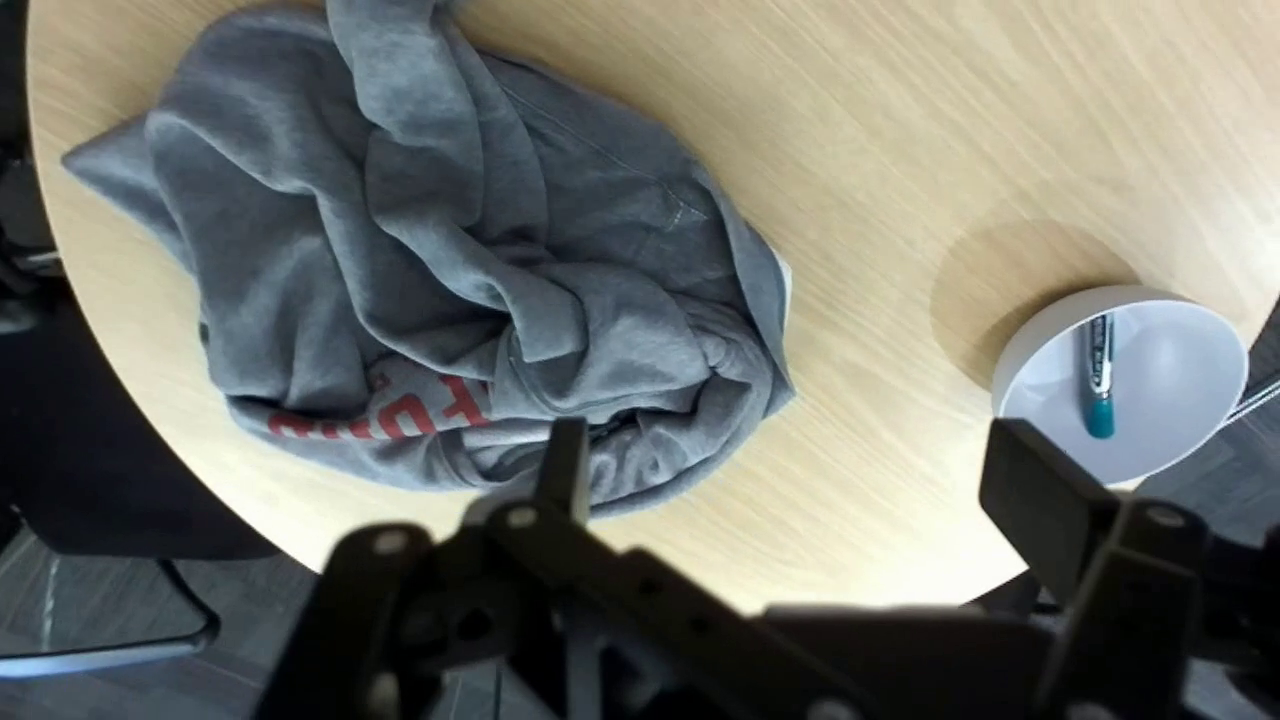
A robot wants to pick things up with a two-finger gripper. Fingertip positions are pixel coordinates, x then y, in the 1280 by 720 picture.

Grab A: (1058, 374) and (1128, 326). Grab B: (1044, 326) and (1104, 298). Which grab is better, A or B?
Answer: A

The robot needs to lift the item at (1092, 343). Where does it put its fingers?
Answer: [[1063, 370], [1121, 331]]

